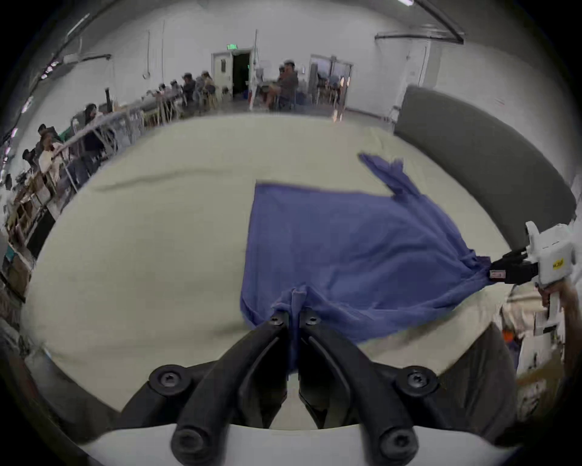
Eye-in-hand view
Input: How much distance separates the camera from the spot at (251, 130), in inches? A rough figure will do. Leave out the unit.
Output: 27
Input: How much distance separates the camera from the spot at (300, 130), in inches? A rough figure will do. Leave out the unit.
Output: 29
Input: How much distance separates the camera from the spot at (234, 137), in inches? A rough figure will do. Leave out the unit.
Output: 24
